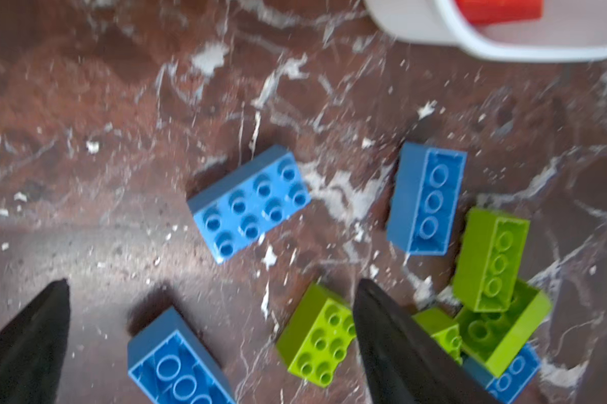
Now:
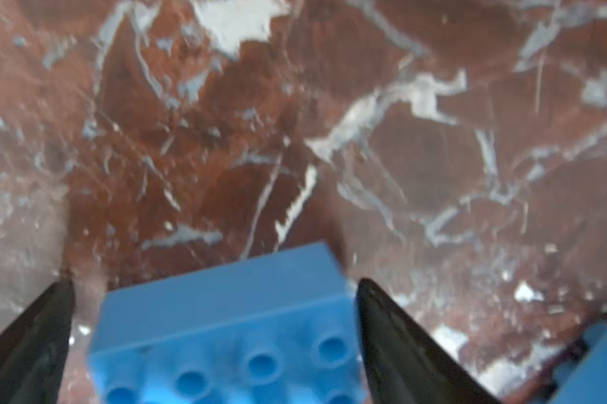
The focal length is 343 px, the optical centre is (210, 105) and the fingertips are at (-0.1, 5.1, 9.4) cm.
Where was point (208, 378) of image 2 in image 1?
[245, 203]
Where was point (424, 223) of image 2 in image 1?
[311, 123]
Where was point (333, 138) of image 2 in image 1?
[262, 97]
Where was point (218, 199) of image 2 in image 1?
[221, 140]
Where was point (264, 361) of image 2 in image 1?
[265, 188]
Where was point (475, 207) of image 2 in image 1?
[330, 109]
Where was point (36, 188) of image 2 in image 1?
[141, 159]
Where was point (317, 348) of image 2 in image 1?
[283, 176]
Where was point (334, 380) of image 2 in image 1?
[294, 189]
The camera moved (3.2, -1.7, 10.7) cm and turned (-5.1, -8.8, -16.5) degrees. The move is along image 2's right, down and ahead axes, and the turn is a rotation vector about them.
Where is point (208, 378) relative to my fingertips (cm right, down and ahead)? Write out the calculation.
Match in image 1: (245, 203)
Lens distortion: small
Corrected for the turn = (245, 203) rotated by (5.1, 8.8, 16.5) degrees = (272, 186)
Disparity in y = 186 − 378 = -192 px
Pixels from centre = 186 − 105 = 81 px
Depth = (focal length × move down − pixels from centre × move ahead) ÷ disparity = (343 × (-1.7) − 81 × 10.7) ÷ (-192) = (-583.1 − 866.7) ÷ (-192) = -1449.8 ÷ (-192) = 7.6 cm
Right of the camera ≈ -0.1 cm
Down from the camera ≈ 5.6 cm
From the fingertips = (right, down, depth) − fingertips = (-0.1, 5.6, 7.6) − (-0.1, 5.1, 9.4) = (0.0, 0.5, -1.8) cm
If I closed now, would that point be between the fingertips? yes
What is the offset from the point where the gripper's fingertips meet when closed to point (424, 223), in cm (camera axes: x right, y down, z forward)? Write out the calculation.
Match in image 1: (311, 123)
Lens distortion: small
Corrected for the turn = (311, 123) rotated by (5.1, 8.8, 16.5) degrees = (365, 130)
Disparity in y = 130 − 223 = -93 px
Pixels from centre = 130 − 105 = 25 px
Depth = (focal length × move down − pixels from centre × move ahead) ÷ disparity = (343 × (-1.7) − 25 × 10.7) ÷ (-93) = (-583.1 − 267.5) ÷ (-93) = -850.6 ÷ (-93) = 9.1 cm
Right of the camera ≈ 5.7 cm
Down from the camera ≈ 2.9 cm
From the fingertips = (right, down, depth) − fingertips = (5.7, 2.9, 9.1) − (-0.1, 5.1, 9.4) = (5.8, -2.2, -0.3) cm
If I closed now, would that point be between the fingertips? no
